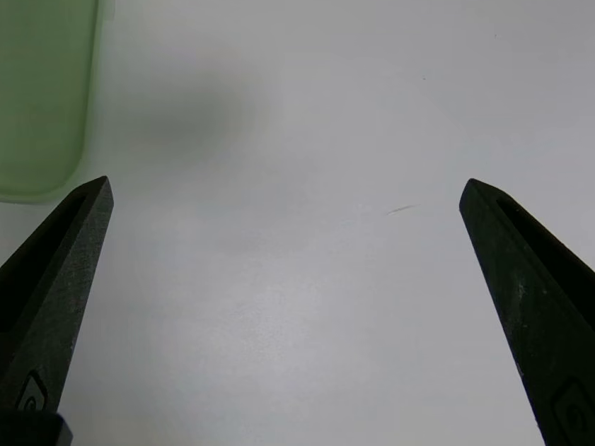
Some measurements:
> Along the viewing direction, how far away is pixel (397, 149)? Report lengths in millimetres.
Roughly 304 mm
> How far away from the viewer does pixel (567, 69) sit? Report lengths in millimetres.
Roughly 333 mm
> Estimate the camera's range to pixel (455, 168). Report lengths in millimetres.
Roughly 315 mm
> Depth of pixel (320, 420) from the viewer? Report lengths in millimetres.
Roughly 303 mm
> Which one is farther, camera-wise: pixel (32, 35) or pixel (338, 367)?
Pixel (338, 367)
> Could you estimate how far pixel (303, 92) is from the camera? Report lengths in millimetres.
Roughly 284 mm
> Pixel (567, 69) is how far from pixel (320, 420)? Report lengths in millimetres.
Roughly 290 mm
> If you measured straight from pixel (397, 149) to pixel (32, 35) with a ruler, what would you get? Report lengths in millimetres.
Roughly 229 mm
